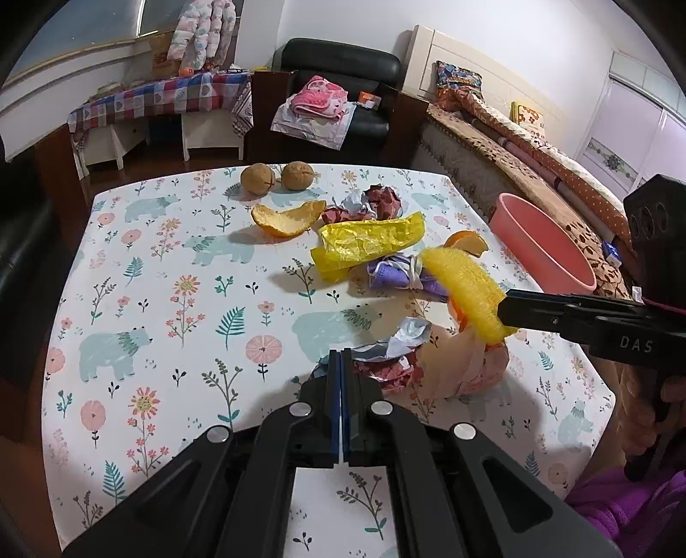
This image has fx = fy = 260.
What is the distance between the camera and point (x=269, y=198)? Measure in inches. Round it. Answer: That's 10 inches.
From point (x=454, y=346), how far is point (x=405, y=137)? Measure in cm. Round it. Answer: Best guess: 139 centimetres.
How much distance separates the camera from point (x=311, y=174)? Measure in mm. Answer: Its depth is about 273 millimetres.
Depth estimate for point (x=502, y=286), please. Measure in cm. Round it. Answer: The camera is 26 centimetres from point (x=502, y=286).
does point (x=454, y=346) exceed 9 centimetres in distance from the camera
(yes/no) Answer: Yes.
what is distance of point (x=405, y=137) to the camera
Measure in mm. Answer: It's roughly 1226 millimetres from the lens.
